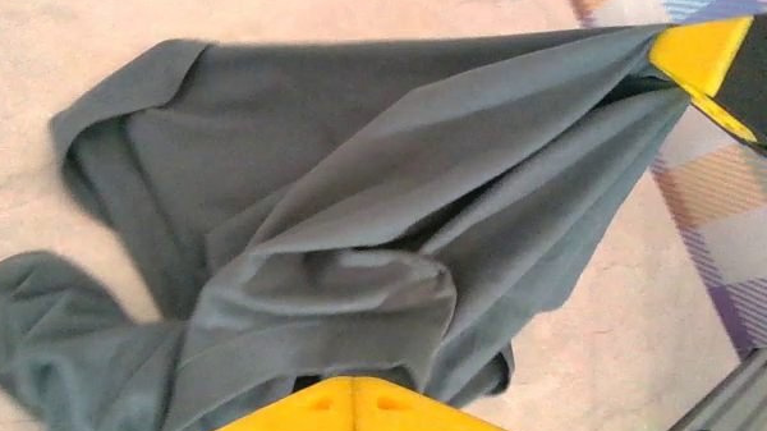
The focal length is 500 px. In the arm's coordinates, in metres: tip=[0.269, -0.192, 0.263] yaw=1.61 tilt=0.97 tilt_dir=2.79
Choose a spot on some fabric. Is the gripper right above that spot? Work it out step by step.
Fabric: at (371, 201)
Going straight down, the gripper lands at: (166, 425)
Gap right in the picture ≈ 0.068 m
Gap up in the picture ≈ 0.100 m
Picture right, in the arm's axes = (cos(yaw), sin(yaw)) = (cos(1.61), sin(1.61)) = (-0.039, 0.999)
Picture up, in the arm's axes = (-sin(yaw), cos(yaw)) = (-0.999, -0.039)
Move = gap right * picture right + gap up * picture up = 0.068 * (-0.039, 0.999) + 0.100 * (-0.999, -0.039) = (-0.103, 0.064) m
Goal = tip + move = (0.269, -0.192) + (-0.103, 0.064) = (0.166, -0.128) m
Length of the move = sqrt((-0.103)^2 + 0.064^2) = 0.121 m
Lined up (within 0.02 m)? 0.121 >= 0.02, so no
